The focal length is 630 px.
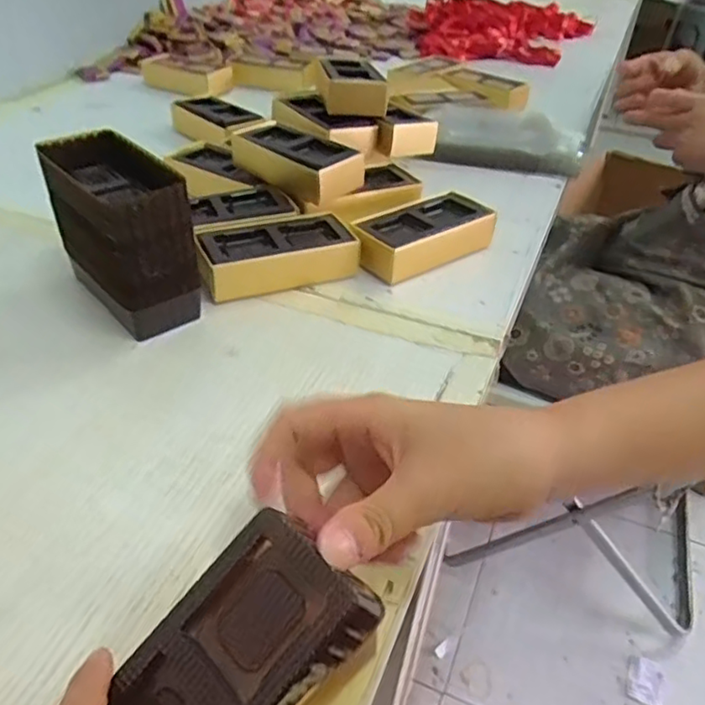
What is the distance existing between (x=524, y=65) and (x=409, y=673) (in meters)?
0.97

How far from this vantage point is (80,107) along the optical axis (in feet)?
2.69

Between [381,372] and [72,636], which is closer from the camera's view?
[72,636]

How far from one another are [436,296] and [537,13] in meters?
1.01

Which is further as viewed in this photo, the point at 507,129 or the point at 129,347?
the point at 507,129

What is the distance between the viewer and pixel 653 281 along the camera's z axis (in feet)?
2.63

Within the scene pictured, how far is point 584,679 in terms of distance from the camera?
97.7 centimetres

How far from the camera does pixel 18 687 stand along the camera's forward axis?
24.7 centimetres

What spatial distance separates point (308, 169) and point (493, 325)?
0.19 metres

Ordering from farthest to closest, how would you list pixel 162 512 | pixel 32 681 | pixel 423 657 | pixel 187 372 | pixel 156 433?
pixel 423 657, pixel 187 372, pixel 156 433, pixel 162 512, pixel 32 681

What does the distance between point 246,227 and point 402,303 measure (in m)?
0.13

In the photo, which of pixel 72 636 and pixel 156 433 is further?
pixel 156 433

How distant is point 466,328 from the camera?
44.9 centimetres

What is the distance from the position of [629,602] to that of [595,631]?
83mm

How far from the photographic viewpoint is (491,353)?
0.43 metres

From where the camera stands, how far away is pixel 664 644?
1.02 meters

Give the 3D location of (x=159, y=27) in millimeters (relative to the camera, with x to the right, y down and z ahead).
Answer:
(-303, -511, 993)

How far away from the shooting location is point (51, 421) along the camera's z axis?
1.188 feet

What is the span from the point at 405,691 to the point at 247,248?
0.77m

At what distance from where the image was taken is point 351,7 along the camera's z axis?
1283 mm

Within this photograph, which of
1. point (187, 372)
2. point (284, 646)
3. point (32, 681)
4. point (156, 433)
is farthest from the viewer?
point (187, 372)

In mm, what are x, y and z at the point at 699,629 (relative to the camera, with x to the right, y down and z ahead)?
(570, 454, 1039)

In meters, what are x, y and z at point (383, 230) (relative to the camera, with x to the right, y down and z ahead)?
(0.026, -0.100, 0.516)
